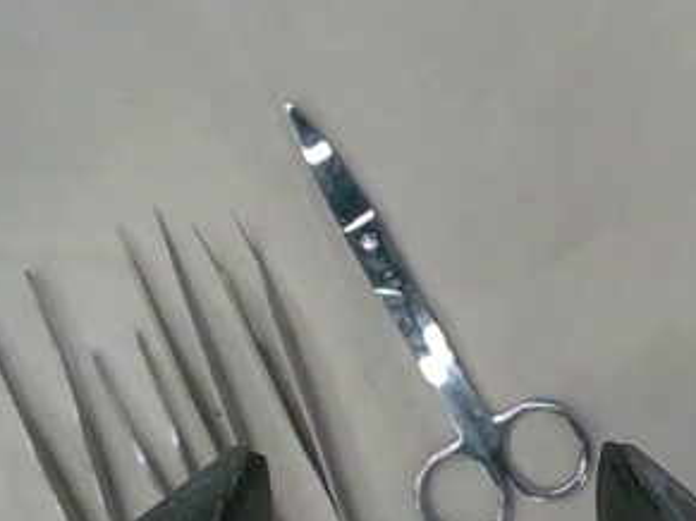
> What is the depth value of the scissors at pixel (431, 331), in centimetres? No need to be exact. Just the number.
30
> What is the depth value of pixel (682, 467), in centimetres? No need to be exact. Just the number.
28
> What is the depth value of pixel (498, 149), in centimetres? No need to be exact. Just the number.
30
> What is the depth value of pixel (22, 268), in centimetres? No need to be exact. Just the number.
32
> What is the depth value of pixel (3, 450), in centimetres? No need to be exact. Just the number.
32
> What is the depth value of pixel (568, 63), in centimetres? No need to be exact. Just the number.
29
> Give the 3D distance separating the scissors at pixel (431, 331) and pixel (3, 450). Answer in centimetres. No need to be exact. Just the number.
13
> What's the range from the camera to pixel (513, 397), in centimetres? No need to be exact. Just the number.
29
